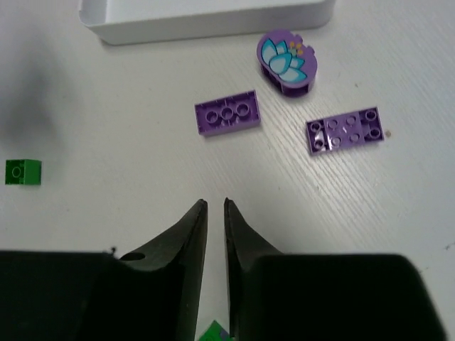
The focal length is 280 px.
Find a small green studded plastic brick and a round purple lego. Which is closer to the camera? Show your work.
Small green studded plastic brick: at (23, 172), depth ≈ 34.0 cm
Round purple lego: at (288, 62), depth ≈ 25.5 cm
Comparison: 25.5 < 34.0
Closer: round purple lego
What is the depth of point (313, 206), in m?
0.274
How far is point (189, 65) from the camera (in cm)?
31.3
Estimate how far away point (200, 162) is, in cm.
30.5
